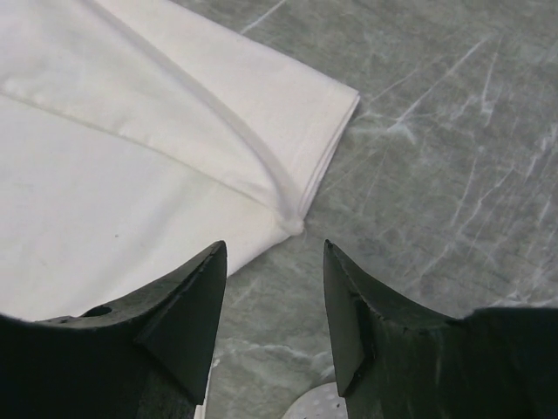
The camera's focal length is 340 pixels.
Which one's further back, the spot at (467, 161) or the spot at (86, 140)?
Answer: the spot at (467, 161)
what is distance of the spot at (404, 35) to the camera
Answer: ~24.9 centimeters
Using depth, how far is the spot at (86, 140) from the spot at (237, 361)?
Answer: ~19.5 centimeters
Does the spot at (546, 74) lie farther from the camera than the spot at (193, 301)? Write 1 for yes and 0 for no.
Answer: 1
